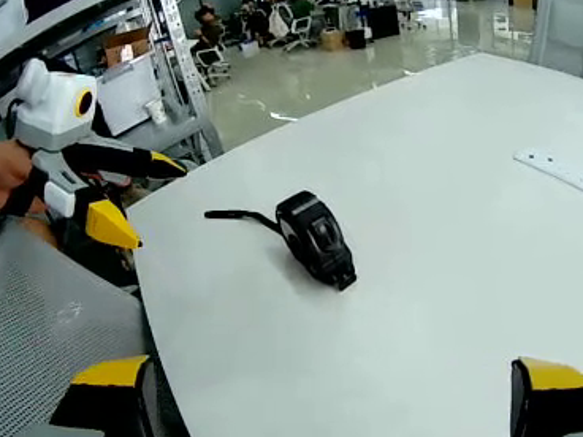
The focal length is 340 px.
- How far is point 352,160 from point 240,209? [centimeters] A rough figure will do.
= 20
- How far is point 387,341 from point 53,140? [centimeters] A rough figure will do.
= 35
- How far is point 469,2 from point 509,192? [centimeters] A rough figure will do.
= 680
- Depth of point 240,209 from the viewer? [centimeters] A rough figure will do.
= 52
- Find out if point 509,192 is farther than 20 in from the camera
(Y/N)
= N
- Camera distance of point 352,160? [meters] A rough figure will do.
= 0.55
